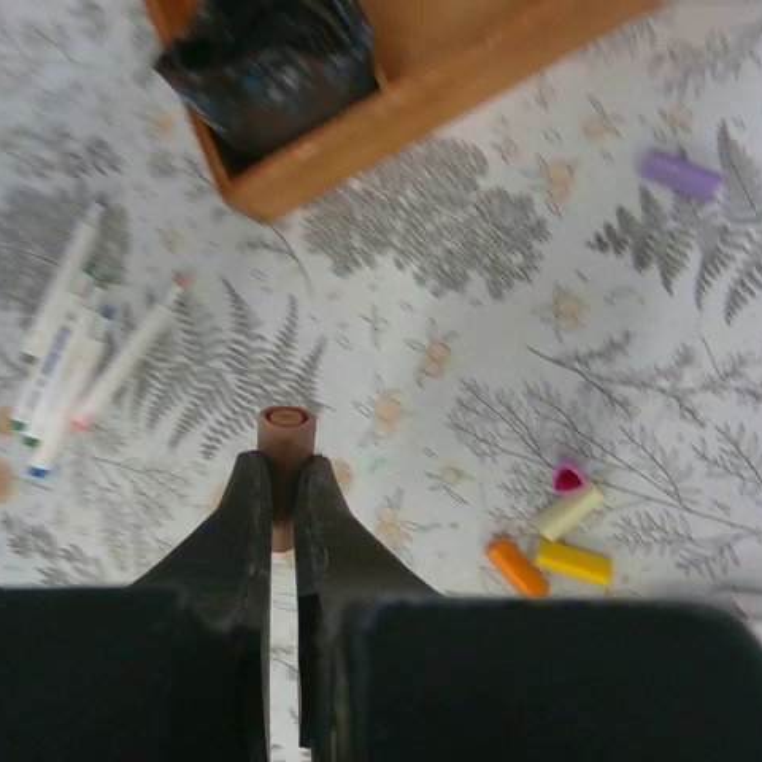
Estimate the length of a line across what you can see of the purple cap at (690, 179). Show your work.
Physical span ~ 3.1 cm
Edge pixels: (645, 160), (717, 190)
Apparent span = sqrt((717 - 645)**2 + (190 - 160)**2) = 78 px
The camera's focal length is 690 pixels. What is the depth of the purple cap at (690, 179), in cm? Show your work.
Depth = focal length * physical span / apparent span = 690 * 3.1 / 78 = 27.4 cm
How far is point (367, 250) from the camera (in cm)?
34.2
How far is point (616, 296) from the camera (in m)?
0.30
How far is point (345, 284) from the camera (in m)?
0.35
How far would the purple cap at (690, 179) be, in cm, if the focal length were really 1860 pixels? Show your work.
Depth = focal length * physical span / apparent span = 1860 * 3.1 / 78 = 73.9 cm
